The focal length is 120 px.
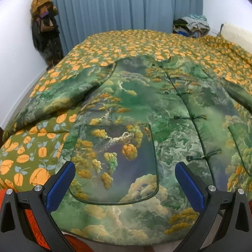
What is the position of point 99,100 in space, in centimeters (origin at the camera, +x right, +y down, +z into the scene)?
(-6.5, -6.4, 28.9)

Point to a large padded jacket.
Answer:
(144, 108)

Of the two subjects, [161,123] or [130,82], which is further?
[130,82]

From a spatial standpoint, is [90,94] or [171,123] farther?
[90,94]

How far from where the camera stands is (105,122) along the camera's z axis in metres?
0.230

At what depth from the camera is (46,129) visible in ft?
0.891

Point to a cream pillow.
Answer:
(251,44)

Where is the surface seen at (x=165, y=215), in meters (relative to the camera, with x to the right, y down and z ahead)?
(0.053, 0.118, 0.120)

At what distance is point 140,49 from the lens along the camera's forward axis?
2.056 feet

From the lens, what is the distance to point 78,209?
0.418ft

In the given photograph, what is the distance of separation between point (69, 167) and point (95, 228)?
0.326 ft

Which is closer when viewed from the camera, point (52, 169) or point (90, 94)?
point (52, 169)

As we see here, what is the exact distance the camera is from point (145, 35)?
3.181 feet

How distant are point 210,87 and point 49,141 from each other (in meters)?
0.505

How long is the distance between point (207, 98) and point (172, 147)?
21.2cm

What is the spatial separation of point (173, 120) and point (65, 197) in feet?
0.772

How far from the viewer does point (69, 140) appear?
0.679 ft

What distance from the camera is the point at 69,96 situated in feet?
0.971

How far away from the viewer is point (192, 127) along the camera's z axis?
213 mm

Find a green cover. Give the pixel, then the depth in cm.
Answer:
(28, 147), 22.9 cm
